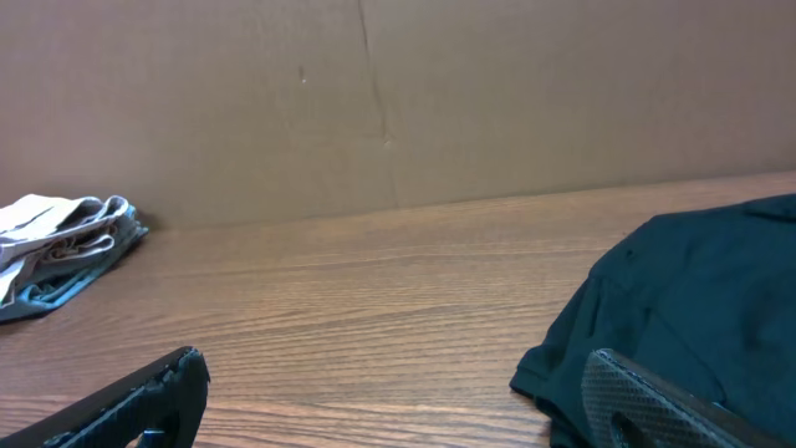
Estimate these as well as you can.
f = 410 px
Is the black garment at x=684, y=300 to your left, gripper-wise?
no
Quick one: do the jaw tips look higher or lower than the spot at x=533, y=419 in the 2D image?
higher
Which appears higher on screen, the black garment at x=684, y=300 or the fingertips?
the black garment at x=684, y=300
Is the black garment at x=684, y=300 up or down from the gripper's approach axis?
down
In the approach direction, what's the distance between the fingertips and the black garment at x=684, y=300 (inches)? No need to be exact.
8 inches
